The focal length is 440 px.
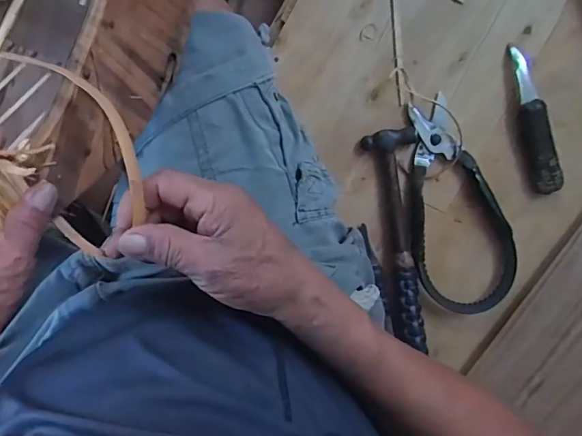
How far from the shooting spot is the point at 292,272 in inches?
10.12

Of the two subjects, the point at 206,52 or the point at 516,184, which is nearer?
the point at 206,52

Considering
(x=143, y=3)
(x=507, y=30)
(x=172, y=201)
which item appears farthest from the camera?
(x=507, y=30)

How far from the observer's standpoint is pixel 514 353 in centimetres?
43.0

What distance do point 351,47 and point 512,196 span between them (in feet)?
0.73

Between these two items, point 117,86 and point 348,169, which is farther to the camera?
point 348,169

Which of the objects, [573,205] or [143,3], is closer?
[143,3]

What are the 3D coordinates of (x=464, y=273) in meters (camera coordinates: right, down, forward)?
(0.186, 0.059, 0.467)

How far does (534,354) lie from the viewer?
415 mm

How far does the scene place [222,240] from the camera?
248 mm

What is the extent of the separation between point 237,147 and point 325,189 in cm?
9.7

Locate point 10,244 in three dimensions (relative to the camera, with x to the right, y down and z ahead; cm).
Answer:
(-17.7, 1.7, 27.6)

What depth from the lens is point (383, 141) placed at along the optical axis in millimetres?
438

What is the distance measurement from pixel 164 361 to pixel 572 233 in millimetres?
403

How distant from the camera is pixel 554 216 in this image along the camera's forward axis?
44.2 centimetres

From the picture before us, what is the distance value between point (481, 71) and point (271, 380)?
0.36 meters

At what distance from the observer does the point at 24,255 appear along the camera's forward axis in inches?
11.03

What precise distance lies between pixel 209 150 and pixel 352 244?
16.0 cm

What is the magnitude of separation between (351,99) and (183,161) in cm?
19.3

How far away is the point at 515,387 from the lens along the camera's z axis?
1.353 feet

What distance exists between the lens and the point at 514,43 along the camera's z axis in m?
0.43

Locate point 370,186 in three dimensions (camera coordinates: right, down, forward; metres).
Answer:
(0.083, -0.033, 0.457)

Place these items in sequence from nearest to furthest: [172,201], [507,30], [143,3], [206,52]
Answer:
[172,201], [143,3], [206,52], [507,30]
